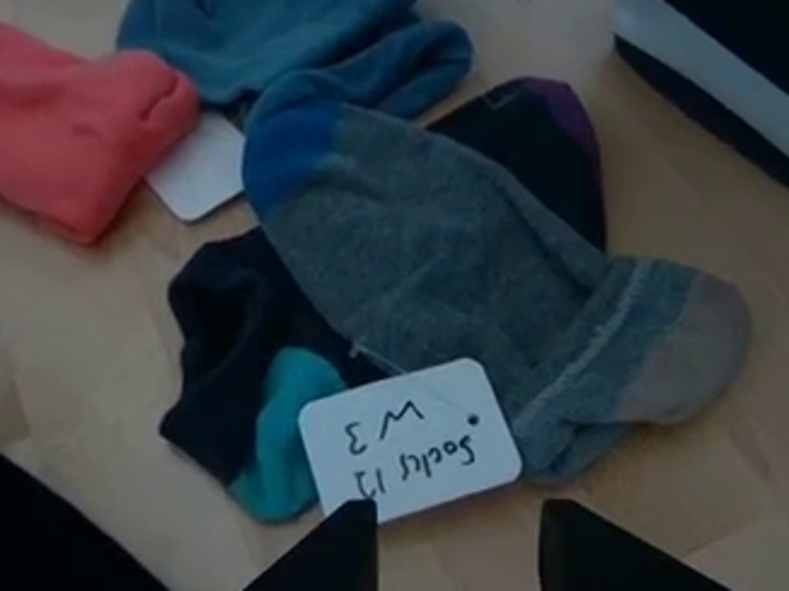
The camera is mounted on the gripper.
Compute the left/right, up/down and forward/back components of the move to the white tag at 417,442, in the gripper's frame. 0.3 centimetres to the left; 2.7 centimetres down; 8.9 centimetres forward.
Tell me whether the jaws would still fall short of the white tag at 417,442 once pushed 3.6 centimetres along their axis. Yep.
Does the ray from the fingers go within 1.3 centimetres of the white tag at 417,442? Nope.
